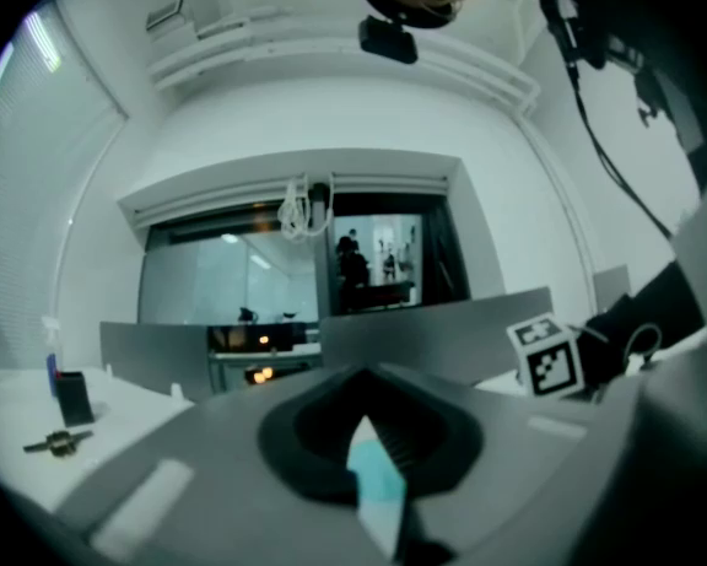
- What's the depth to point (x=476, y=381)?
- It's about 43.1 cm away.
- What's the depth to point (x=258, y=318)?
- It's about 124.1 cm away.
- What's the depth to point (x=248, y=267)?
- It's about 126.8 cm away.
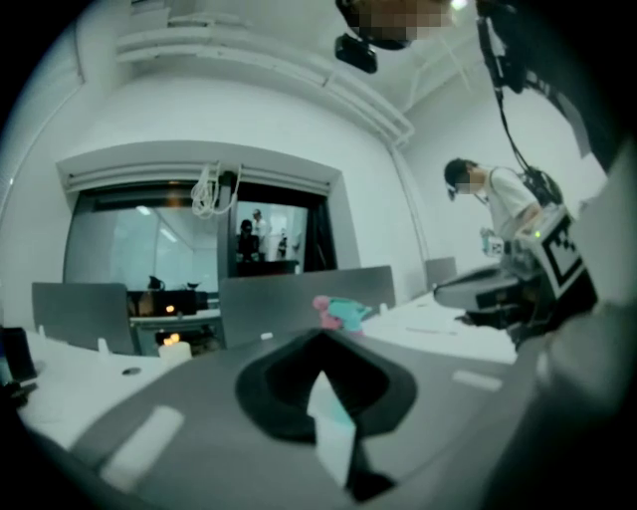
- What's the depth to point (x=317, y=241)?
- It's about 128.8 cm away.
- What's the depth to point (x=306, y=247)?
- It's about 142.2 cm away.
- What's the depth to point (x=457, y=292)?
- It's about 12.8 cm away.
